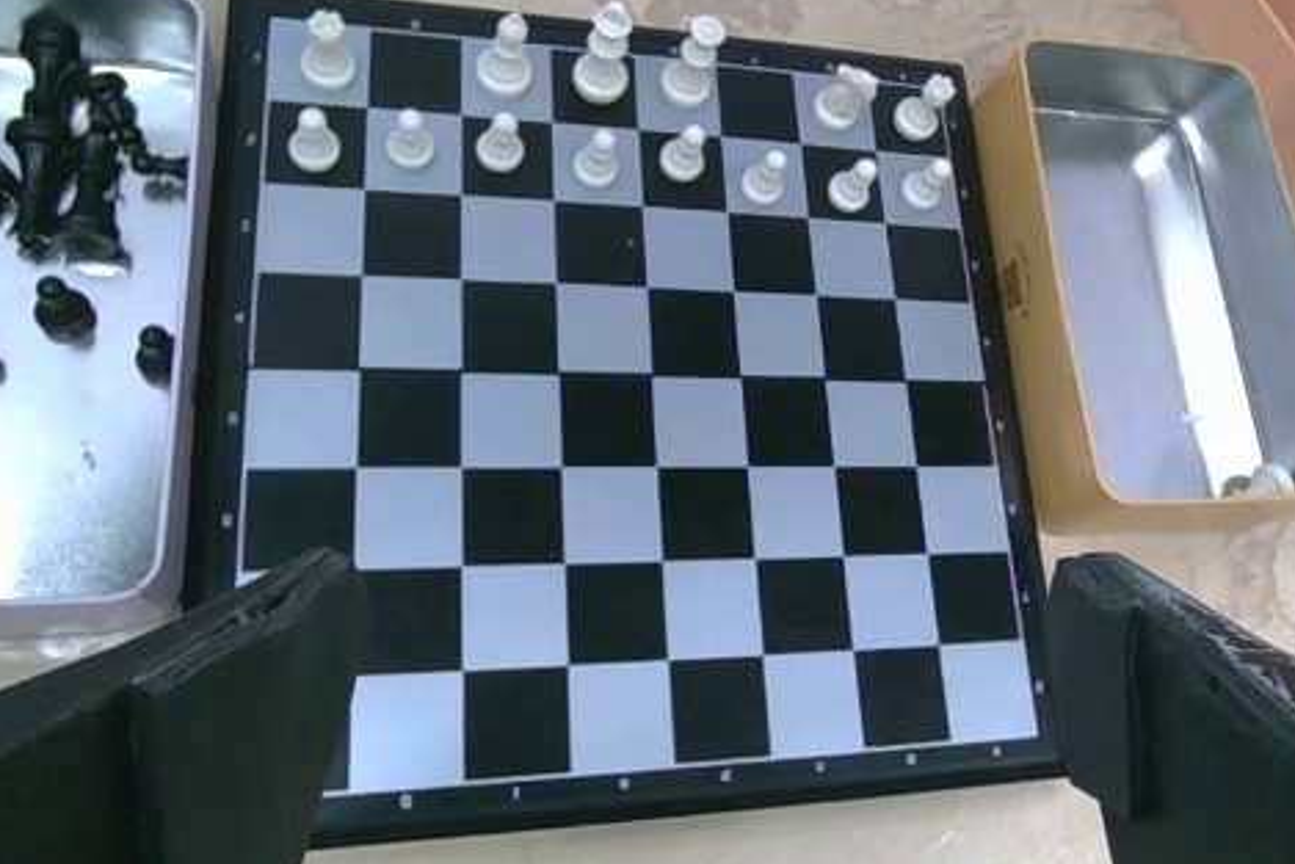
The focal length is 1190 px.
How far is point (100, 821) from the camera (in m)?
0.089
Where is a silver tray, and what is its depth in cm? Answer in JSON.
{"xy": [28, 558], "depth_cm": 34.1}
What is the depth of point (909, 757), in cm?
38.8
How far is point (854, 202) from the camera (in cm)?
44.9
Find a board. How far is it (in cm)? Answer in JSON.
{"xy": [622, 407], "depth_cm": 39.7}
